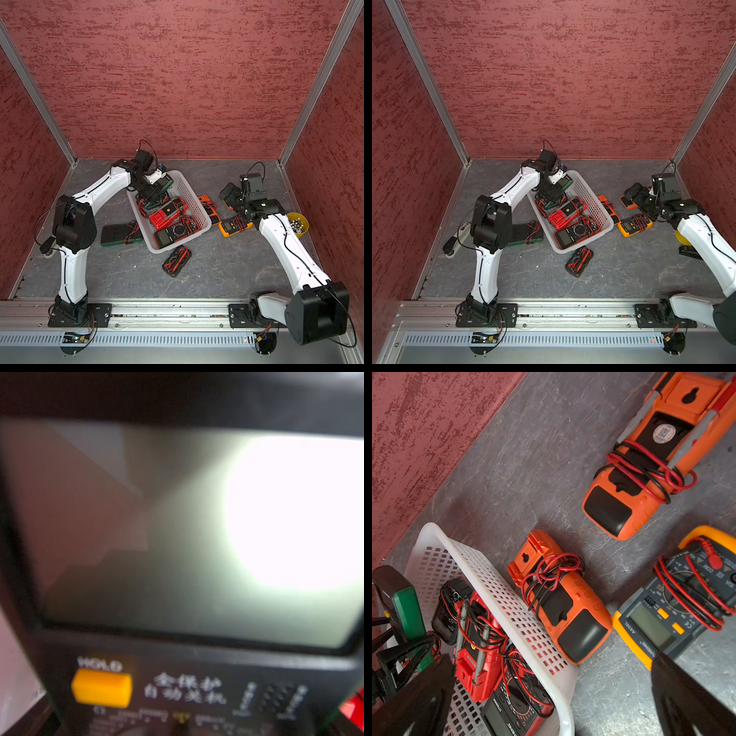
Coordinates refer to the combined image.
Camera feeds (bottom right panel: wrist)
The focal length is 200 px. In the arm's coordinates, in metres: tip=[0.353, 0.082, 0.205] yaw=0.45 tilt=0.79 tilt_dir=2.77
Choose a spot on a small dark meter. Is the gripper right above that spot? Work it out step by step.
Small dark meter: pixel (450, 611)
Spot straight below the gripper: (631, 609)
Gap right in the picture ≈ -0.313 m
Gap up in the picture ≈ -0.034 m
Picture right, in the arm's axes = (cos(yaw), sin(yaw)) = (cos(0.45), sin(0.45)) = (0.900, 0.435)
Picture up, in the arm's axes = (-sin(yaw), cos(yaw)) = (-0.435, 0.900)
Move = gap right · picture right + gap up · picture up = -0.313 · (0.900, 0.435) + (-0.034) · (-0.435, 0.900) = (-0.267, -0.167) m
Target = tip + move = (0.353, 0.082) + (-0.267, -0.167) = (0.086, -0.085) m
Distance to move = √((-0.267)² + (-0.167)²) = 0.315 m
Lined up (within 0.02 m)? 0.315 ≥ 0.02, so no
